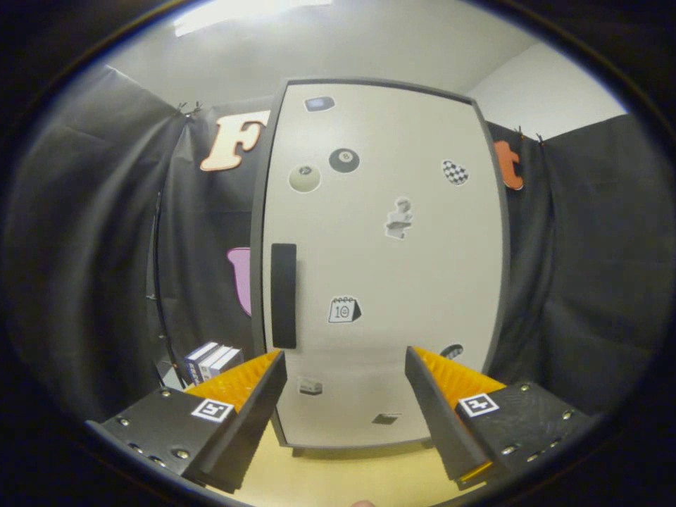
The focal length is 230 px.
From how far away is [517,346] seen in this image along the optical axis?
800 millimetres

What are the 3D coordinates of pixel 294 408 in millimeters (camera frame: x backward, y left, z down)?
(-304, 78, 302)

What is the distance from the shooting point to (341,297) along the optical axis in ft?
0.959

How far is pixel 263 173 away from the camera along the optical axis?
29.6cm

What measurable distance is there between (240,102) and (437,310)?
3.827ft

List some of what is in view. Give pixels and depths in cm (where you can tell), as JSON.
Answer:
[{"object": "cabinet", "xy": [384, 267], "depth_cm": 29.3}, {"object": "dark vertical handle", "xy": [283, 296], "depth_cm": 26.4}, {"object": "pale yellow bench", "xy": [341, 479]}]

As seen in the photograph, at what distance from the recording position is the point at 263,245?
293 millimetres

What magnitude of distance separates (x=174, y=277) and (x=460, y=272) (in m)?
0.938

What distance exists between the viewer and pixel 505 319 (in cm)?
79.2

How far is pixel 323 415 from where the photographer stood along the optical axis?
0.307 metres

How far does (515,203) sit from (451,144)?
2.530ft

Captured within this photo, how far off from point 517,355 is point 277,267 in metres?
1.273

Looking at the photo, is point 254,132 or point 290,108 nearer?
point 290,108

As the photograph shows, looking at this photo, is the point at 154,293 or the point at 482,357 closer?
the point at 482,357

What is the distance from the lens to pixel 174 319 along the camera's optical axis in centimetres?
73.4

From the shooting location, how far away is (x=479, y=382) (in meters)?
0.080

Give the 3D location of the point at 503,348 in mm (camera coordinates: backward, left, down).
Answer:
(-800, -787, 510)
